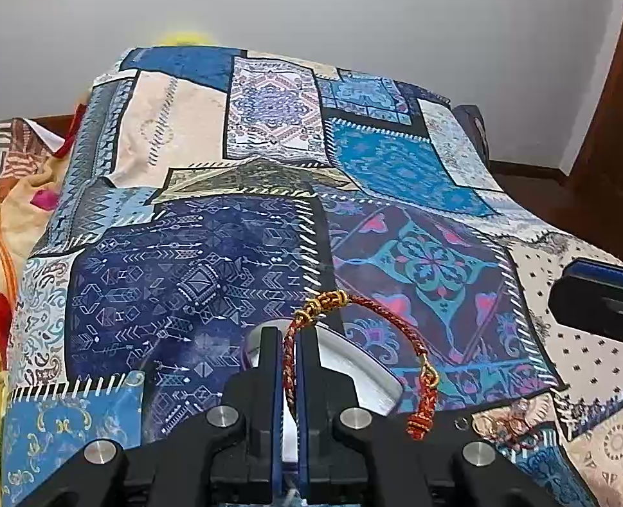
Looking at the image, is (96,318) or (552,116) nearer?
(96,318)

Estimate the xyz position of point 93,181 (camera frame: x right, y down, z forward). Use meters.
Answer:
(-0.253, -0.082, 0.405)

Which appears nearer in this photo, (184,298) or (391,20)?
(184,298)

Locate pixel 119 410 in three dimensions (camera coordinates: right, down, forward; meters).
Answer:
(-0.116, 0.098, 0.209)

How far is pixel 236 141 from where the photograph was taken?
600 mm

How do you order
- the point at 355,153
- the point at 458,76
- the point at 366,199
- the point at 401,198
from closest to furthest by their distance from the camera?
1. the point at 366,199
2. the point at 401,198
3. the point at 355,153
4. the point at 458,76

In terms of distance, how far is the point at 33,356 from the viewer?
0.817ft

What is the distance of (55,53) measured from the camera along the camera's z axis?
1111mm

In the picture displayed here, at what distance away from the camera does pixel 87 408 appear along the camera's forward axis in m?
0.229

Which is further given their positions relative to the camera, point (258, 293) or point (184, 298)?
point (258, 293)

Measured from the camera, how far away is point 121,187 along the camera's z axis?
431 mm

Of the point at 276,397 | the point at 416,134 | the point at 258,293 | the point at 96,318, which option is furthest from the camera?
the point at 416,134

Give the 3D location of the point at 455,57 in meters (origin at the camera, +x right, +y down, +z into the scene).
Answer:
(0.637, -0.842, 1.489)

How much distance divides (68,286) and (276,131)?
0.454 meters

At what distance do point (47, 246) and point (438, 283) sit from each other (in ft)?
1.229

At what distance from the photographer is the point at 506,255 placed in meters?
0.381

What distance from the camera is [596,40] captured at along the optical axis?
1.499 metres

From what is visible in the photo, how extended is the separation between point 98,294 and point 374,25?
1.472 metres

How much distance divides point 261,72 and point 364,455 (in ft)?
2.533

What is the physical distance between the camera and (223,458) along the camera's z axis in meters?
0.072

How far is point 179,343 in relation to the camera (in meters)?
0.249

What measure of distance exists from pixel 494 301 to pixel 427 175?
37.0 cm

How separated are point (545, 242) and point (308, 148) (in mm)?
392
